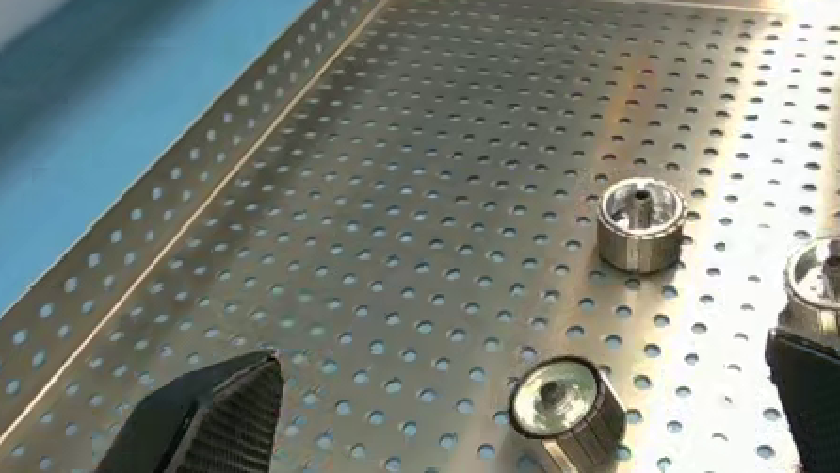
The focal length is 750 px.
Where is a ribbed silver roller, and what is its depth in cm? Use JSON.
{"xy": [564, 407], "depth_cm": 26.7}
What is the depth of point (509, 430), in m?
0.282
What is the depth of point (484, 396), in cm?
29.4
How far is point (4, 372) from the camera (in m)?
0.317
